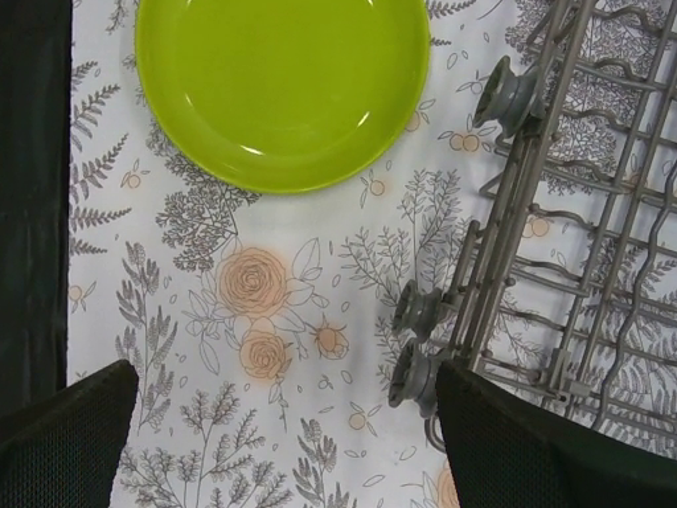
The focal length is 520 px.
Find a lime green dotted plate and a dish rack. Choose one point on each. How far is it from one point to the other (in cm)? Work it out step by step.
Lime green dotted plate: pixel (283, 84), depth ≈ 28.7 cm
Dish rack: pixel (615, 361), depth ≈ 28.1 cm
Difference in the image plane ≈ 23.7 cm
Depth difference = 28.7 - 28.1 = 0.6 cm
Straight-line distance = √(difference in the image plane² + depth difference²) = √(23.7² + 0.6²) = 23.7 cm
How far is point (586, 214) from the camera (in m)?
0.287
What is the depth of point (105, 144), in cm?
30.1
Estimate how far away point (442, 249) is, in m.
0.292
